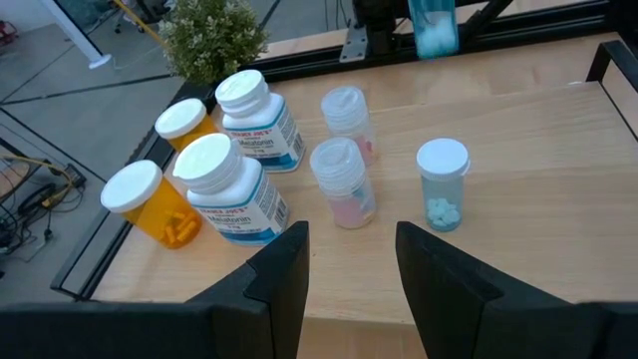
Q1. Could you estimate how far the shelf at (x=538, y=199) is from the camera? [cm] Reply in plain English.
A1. That's 20.1 cm.

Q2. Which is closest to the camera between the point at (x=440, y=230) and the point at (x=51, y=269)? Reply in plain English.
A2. The point at (x=440, y=230), by the look of it.

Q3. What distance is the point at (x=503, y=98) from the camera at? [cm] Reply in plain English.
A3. Depth: 26.7 cm.

